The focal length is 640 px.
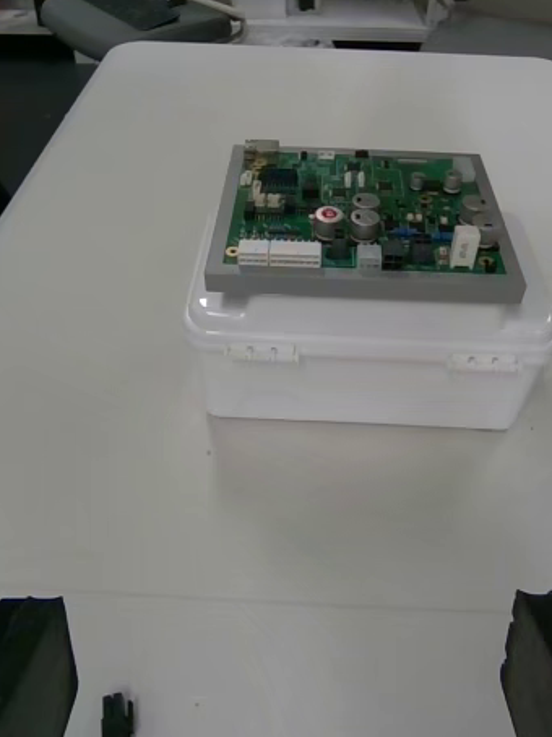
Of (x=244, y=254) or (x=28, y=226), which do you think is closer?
(x=244, y=254)

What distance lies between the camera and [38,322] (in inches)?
22.03

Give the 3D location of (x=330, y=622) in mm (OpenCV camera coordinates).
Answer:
(32, 150, 386)

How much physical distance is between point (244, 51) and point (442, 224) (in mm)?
727

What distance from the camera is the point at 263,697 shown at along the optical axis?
360mm

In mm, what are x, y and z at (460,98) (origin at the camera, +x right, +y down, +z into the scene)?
(264, -389, 879)

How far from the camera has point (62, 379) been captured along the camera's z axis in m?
0.516

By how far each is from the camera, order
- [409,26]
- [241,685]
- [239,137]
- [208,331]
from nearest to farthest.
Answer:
[241,685]
[208,331]
[239,137]
[409,26]

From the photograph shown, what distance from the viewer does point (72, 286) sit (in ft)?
1.942

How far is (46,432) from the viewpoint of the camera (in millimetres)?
480

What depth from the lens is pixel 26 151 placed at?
207.2 centimetres

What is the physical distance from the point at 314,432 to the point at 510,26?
1.771m

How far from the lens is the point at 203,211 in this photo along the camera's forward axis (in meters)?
0.676

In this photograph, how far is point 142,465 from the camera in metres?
0.461

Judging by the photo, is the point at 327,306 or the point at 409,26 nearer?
the point at 327,306

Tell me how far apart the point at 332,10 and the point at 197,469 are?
2547mm

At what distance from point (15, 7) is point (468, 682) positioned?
3.119m
